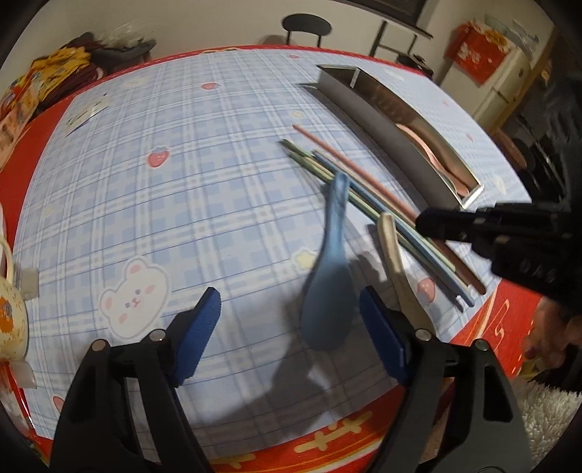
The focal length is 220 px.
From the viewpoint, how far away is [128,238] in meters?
0.149

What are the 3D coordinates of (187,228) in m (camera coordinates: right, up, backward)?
(-0.081, 0.004, -0.163)

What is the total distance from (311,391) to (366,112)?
0.299 meters

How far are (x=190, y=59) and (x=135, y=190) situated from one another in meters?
0.349

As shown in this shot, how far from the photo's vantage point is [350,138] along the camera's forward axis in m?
0.249

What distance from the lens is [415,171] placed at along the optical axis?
0.727ft

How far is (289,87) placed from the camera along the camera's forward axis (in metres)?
0.289

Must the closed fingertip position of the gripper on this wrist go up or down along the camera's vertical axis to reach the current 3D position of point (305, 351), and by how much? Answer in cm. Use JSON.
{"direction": "down", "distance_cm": 4.5}

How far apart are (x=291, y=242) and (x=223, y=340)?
88 millimetres

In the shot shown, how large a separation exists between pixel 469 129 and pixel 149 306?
0.715 metres

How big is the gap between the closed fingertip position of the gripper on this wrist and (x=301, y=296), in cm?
2.8

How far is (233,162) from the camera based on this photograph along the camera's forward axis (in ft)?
0.657

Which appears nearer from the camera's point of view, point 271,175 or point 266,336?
point 266,336

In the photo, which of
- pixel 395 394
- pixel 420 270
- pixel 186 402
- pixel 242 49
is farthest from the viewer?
pixel 242 49

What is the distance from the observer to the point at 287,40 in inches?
31.39

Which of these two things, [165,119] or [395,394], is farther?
[165,119]

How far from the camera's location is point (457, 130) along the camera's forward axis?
36.7 cm

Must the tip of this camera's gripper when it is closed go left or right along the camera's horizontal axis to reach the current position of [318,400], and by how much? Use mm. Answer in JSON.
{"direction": "right", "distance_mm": 19}

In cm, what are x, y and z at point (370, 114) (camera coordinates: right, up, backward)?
(9.9, 15.0, -24.0)

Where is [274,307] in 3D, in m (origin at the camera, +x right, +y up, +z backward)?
(-0.012, -0.051, -0.148)

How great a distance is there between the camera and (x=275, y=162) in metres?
0.209

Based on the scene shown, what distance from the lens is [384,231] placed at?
17.9 cm

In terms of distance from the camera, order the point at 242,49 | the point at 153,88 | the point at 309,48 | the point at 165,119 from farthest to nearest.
the point at 309,48 → the point at 242,49 → the point at 153,88 → the point at 165,119

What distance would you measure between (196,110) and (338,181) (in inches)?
7.78

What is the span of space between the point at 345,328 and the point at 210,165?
0.593ft

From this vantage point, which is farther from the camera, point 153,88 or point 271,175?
point 153,88

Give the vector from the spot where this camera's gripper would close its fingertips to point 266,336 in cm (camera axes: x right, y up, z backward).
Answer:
(-1.6, -3.4, -0.8)
